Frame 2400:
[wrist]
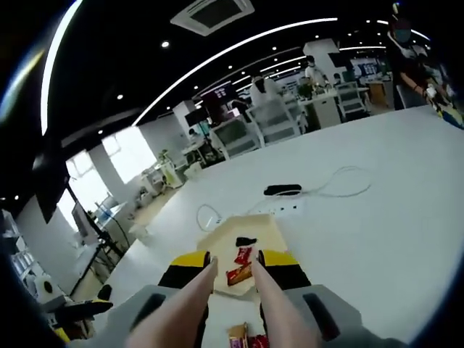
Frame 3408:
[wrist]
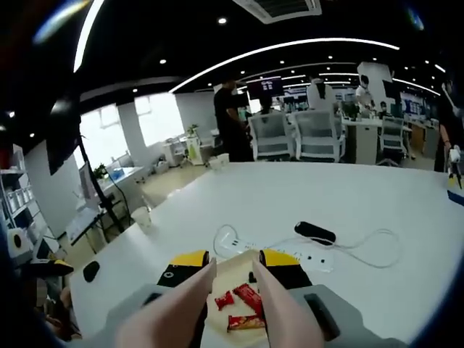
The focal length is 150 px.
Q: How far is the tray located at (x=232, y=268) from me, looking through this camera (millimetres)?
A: Approx. 301 millimetres.
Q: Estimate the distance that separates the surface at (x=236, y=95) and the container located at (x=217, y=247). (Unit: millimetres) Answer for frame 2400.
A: Approx. 2580 millimetres.
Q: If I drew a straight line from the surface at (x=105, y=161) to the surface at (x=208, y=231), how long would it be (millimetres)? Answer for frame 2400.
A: Approx. 4892 millimetres.
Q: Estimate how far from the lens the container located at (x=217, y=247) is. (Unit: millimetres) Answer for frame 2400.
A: Approx. 350 millimetres.
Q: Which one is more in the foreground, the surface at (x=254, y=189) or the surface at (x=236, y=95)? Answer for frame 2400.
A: The surface at (x=254, y=189).
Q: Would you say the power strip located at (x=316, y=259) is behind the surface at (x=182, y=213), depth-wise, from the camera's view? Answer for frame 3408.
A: No.
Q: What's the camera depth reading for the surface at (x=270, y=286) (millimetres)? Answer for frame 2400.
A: Approx. 60 millimetres.
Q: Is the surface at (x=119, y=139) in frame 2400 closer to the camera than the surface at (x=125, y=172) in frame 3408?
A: No.
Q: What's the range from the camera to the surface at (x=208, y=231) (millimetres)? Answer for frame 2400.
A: Approx. 434 millimetres.
